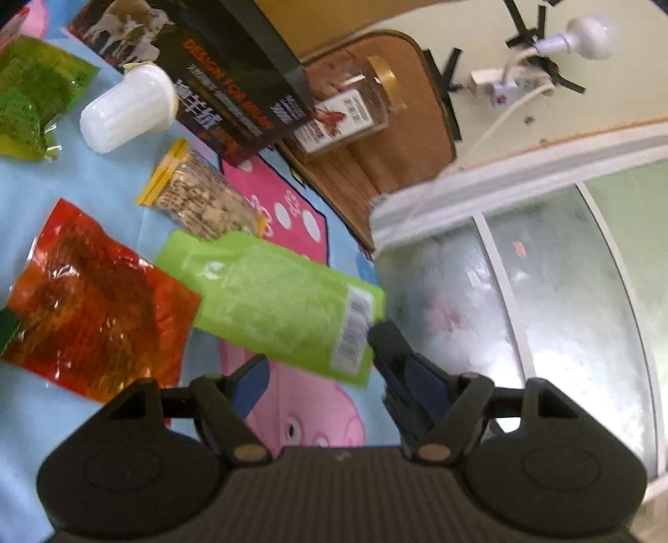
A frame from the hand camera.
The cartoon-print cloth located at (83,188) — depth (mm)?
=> 101 mm.
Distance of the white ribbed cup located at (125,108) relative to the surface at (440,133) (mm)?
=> 510 mm.
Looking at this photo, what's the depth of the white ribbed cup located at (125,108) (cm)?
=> 10.1 cm.
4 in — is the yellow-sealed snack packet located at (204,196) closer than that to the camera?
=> No.
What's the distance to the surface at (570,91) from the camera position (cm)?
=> 39.4 cm.
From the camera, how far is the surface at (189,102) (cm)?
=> 16.6 cm.
